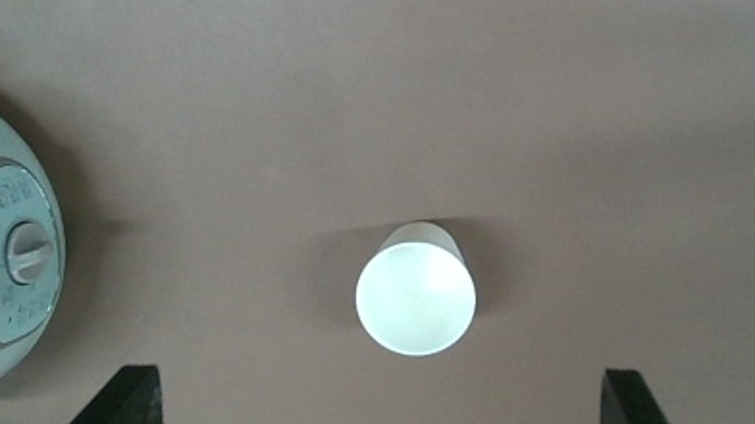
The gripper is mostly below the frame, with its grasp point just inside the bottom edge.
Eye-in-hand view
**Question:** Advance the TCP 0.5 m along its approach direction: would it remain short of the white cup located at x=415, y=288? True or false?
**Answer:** False.

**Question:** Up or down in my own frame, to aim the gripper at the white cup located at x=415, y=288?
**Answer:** Down.

